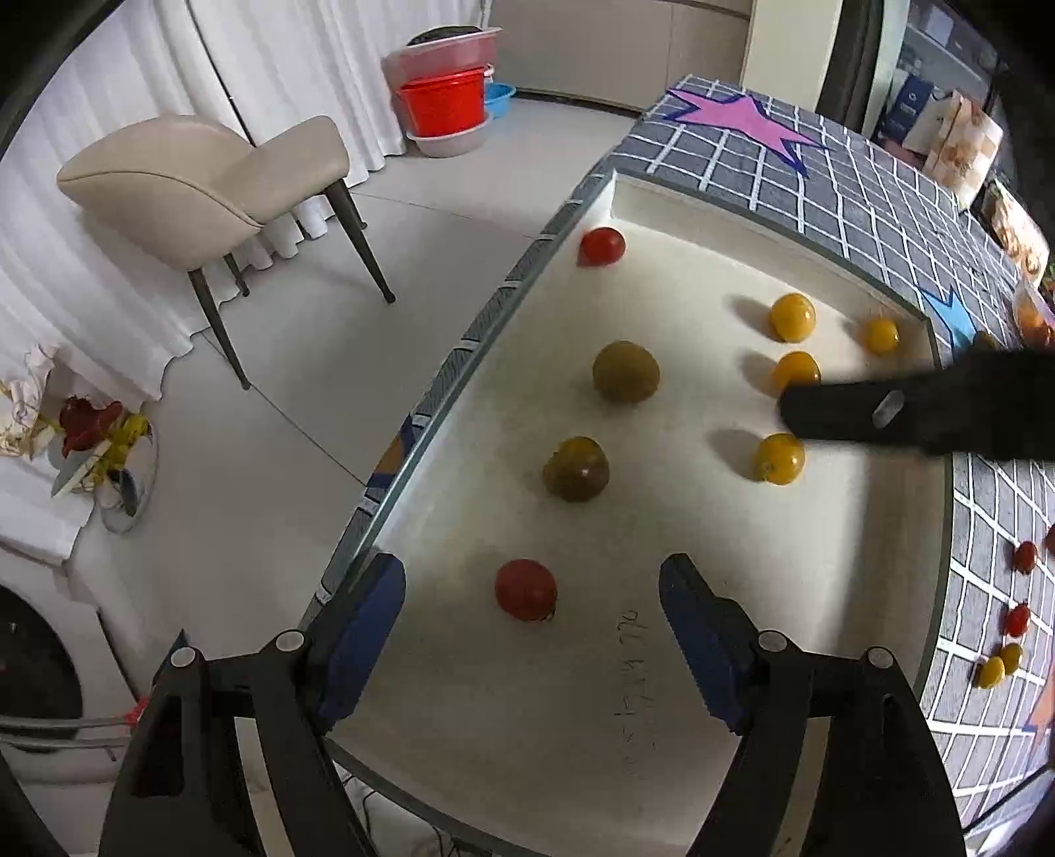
breadth of the red tomato located at 525,587 ... 1.9 cm
proximity winner the red bucket vs the red tomato located at 525,587 ... the red tomato
